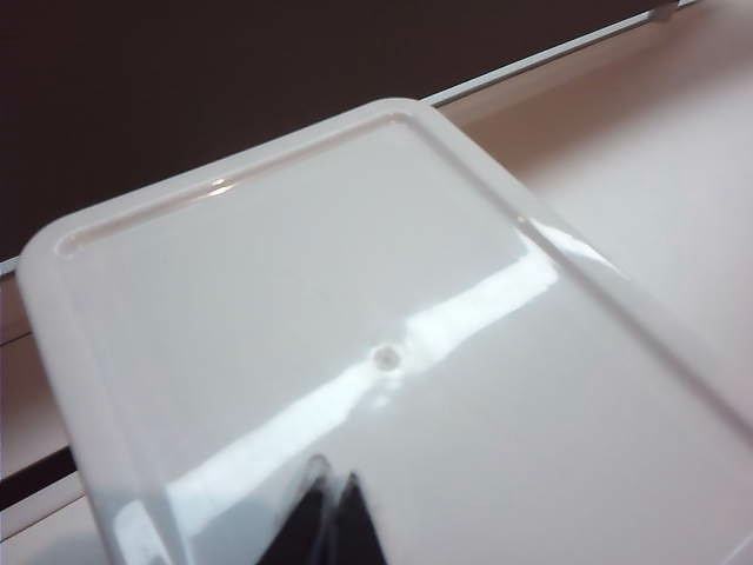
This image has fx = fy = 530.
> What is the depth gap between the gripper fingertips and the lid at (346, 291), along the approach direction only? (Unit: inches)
1.7 inches
